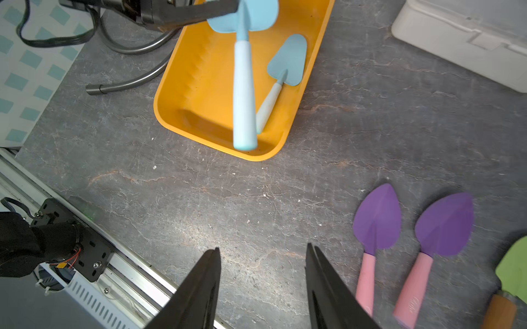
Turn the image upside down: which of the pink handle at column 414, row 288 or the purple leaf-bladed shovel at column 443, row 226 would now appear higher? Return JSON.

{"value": "the pink handle"}

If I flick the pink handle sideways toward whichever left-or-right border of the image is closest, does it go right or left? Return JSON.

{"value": "right"}

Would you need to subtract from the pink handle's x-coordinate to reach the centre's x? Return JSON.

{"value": "yes"}

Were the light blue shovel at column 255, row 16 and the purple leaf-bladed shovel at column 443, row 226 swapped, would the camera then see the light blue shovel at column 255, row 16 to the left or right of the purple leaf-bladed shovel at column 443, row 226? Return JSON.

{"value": "right"}

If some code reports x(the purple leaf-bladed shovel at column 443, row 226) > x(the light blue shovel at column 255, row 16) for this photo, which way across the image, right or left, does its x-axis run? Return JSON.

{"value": "right"}

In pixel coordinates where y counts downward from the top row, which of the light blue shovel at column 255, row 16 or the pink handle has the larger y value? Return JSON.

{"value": "the pink handle"}

